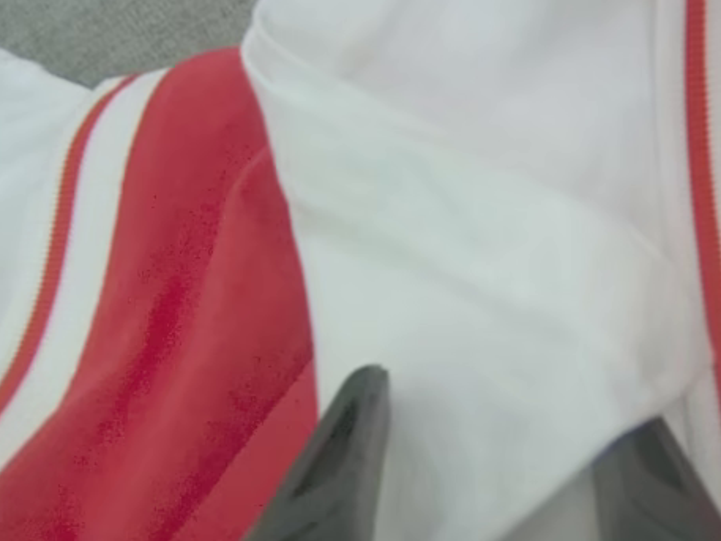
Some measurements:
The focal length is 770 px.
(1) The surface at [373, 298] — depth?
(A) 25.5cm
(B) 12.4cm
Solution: B
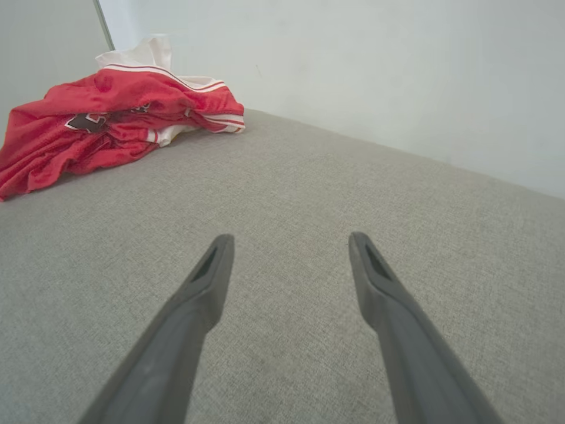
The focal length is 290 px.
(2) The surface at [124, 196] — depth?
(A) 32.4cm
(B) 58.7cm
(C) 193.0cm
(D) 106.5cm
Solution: A
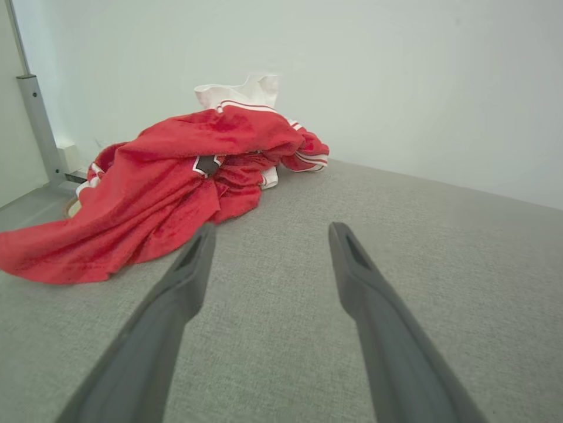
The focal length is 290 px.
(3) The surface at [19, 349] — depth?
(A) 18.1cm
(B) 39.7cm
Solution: A
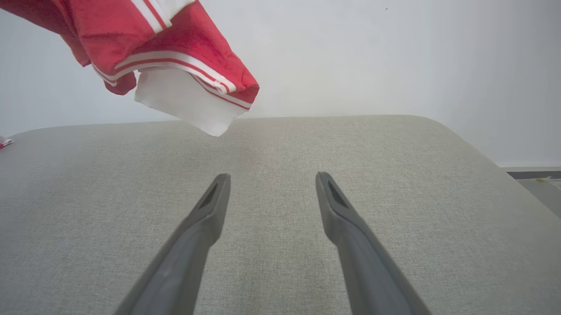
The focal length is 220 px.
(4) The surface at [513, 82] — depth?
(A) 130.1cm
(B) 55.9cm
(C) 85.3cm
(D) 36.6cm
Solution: B
